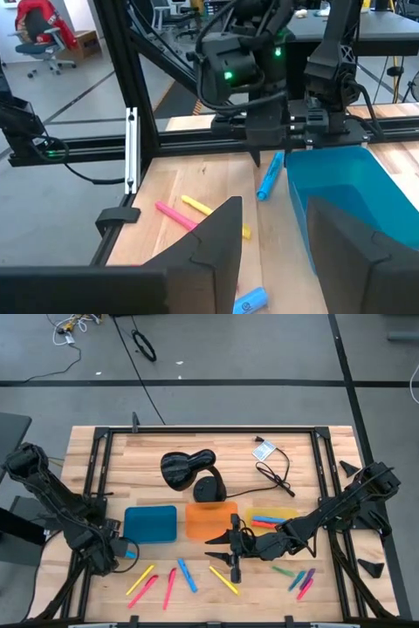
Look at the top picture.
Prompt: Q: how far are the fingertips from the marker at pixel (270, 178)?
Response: about 0.356 m

